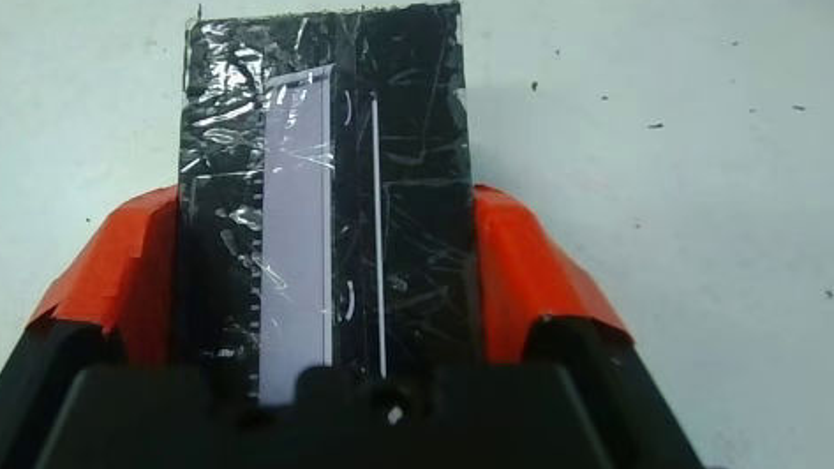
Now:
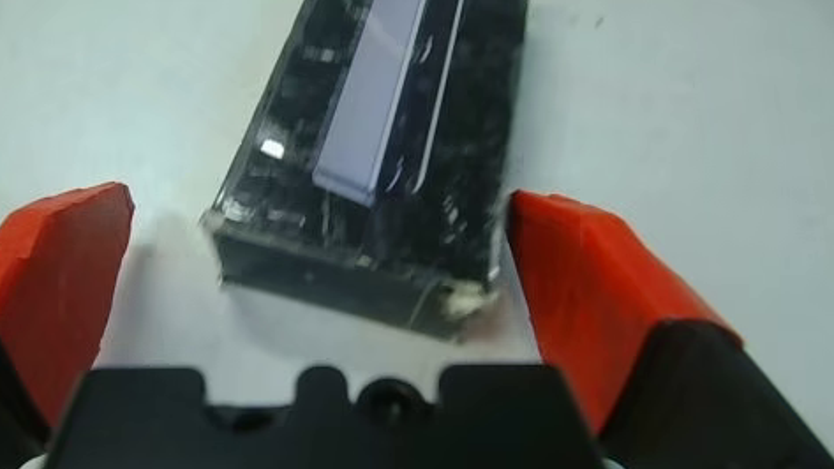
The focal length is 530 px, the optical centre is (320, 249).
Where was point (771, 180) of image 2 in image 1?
[828, 283]
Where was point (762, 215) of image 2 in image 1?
[831, 344]
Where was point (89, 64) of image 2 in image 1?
out of view
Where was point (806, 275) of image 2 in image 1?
out of view
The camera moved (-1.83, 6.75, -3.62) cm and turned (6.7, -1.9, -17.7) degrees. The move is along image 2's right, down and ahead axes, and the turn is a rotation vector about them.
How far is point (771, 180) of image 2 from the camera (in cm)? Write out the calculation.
In image 1: (828, 283)
Lens distortion: too large to triangulate
Depth ~ 13.5 cm
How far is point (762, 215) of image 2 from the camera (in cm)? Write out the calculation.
In image 1: (831, 344)
Lens distortion: too large to triangulate
Depth ~ 12.9 cm
